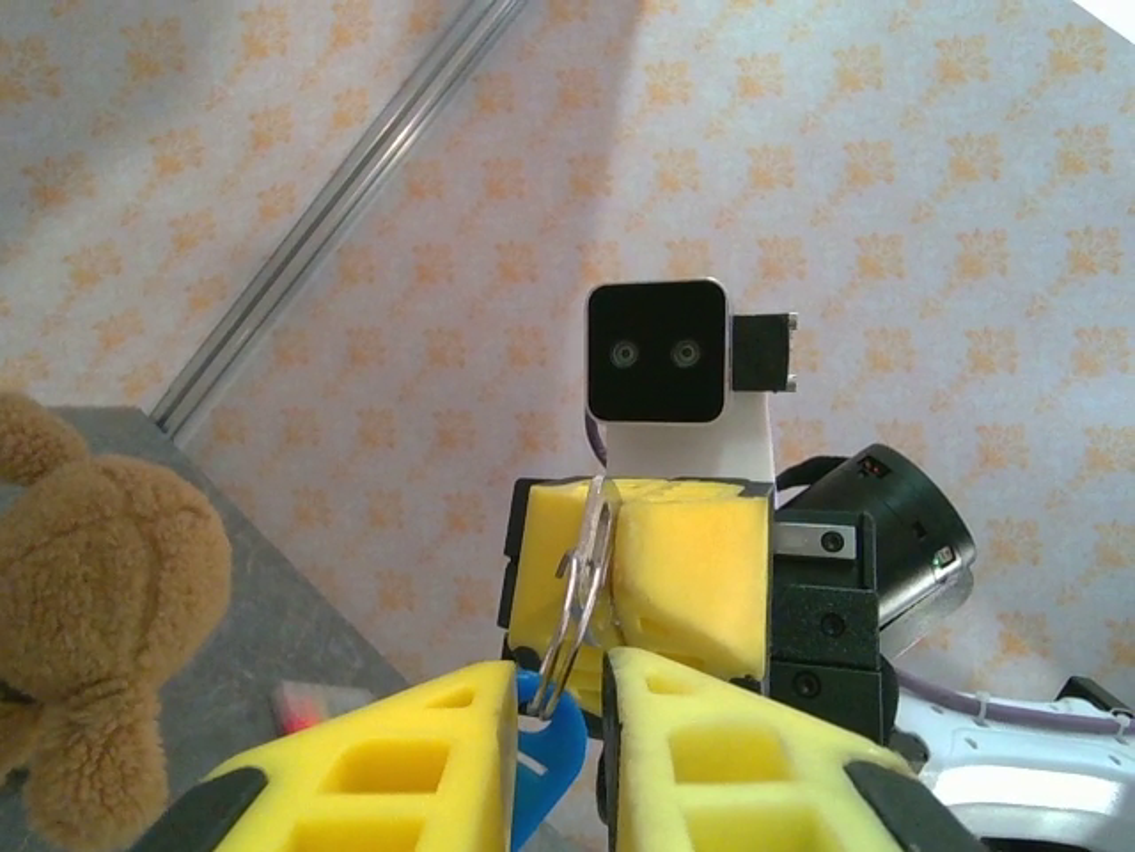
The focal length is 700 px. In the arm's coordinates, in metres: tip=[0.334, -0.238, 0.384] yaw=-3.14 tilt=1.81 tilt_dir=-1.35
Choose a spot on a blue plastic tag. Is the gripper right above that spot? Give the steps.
Blue plastic tag: at (554, 753)
Spot straight below the gripper: (556, 697)
Gap right in the image ≈ 0.004 m
Gap up in the image ≈ -0.004 m
Image right, in the arm's axes = (cos(yaw), sin(yaw)) = (cos(-3.14), sin(-3.14)) = (-1.000, -0.002)
Image up, in the arm's axes = (-sin(yaw), cos(yaw)) = (0.002, -1.000)
Move = gap right × image right + gap up × image up = 0.004 × (-1.000, -0.002) + (-0.004) × (0.002, -1.000) = (-0.004, 0.004) m
Target = tip + move = (0.334, -0.238) + (-0.004, 0.004) = (0.330, -0.234) m
Length of the move = √((-0.004)² + 0.004²) = 0.006 m
Lined up (within 0.02 m)? 0.006 < 0.02, so yes
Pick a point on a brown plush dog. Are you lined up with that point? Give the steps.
Brown plush dog: at (116, 558)
Spot straight below the gripper: (556, 697)
Gap right in the image ≈ -0.120 m
Gap up in the image ≈ 0.201 m
Image right, in the arm's axes = (cos(yaw), sin(yaw)) = (cos(-3.14), sin(-3.14)) = (-1.000, -0.002)
Image up, in the arm's axes = (-sin(yaw), cos(yaw)) = (0.002, -1.000)
Move = gap right × image right + gap up × image up = -0.120 × (-1.000, -0.002) + 0.201 × (0.002, -1.000) = (0.120, -0.201) m
Target = tip + move = (0.334, -0.238) + (0.120, -0.201) = (0.454, -0.439) m
Length of the move = √(0.120² + (-0.201)²) = 0.234 m
Lined up (within 0.02 m)? 0.234 ≥ 0.02, so no
